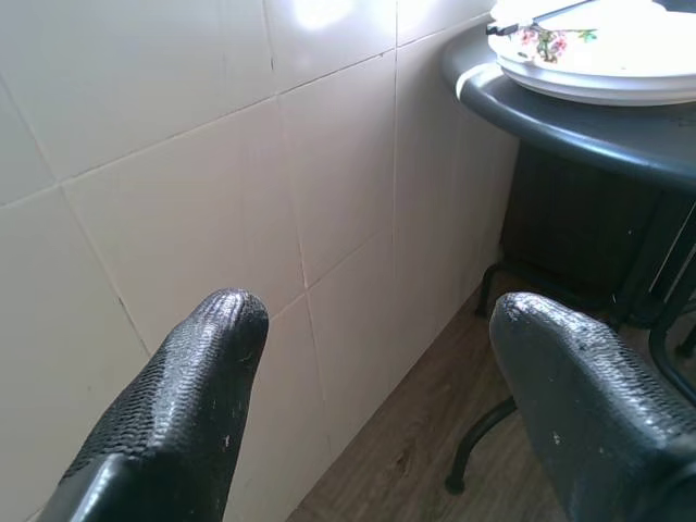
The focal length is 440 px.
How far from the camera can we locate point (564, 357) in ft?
0.241

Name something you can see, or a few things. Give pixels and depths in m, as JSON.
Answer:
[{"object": "tiled wall", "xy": [197, 174], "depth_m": 0.377}]

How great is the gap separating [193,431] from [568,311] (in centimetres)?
6.8

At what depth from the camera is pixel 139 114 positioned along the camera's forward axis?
0.323 m

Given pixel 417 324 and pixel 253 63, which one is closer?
pixel 253 63

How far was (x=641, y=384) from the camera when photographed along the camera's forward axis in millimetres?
63

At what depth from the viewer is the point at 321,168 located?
0.494 metres

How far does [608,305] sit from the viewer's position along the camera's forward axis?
78.6 cm

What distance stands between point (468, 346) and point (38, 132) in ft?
2.964

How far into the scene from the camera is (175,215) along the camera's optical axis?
0.375 metres

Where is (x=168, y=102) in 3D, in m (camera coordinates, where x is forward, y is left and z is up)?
(0.336, 0.140, 0.122)

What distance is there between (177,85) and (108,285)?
0.168 meters

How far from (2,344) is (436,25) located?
581 mm

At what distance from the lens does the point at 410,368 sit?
3.156ft

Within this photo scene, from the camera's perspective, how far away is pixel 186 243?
0.390 m

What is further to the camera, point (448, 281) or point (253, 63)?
point (448, 281)

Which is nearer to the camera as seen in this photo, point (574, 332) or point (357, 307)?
point (574, 332)

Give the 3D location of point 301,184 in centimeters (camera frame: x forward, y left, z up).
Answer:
(47.9, 5.3, 8.4)
